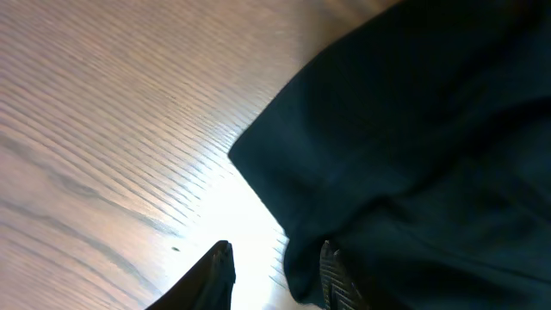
Is the cloth seen at (391, 156) on the left or right of the gripper as seen in the photo? Looks like right.
What forward advance puts the fingertips level with the cloth seen at (391, 156)? About 9.1 centimeters along the axis.
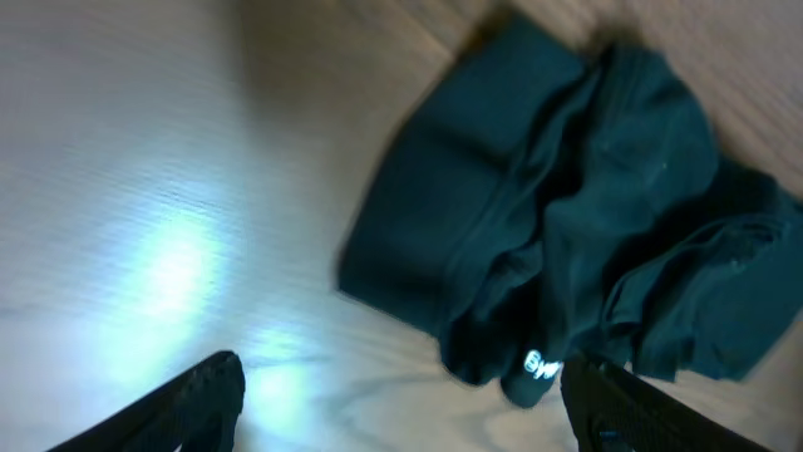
Is the cloth seen at (565, 232) on the left or right of the gripper as seen in the photo? Looks like right.
What forward advance puts the fingertips level with the cloth seen at (565, 232)? About 13.7 centimeters along the axis.
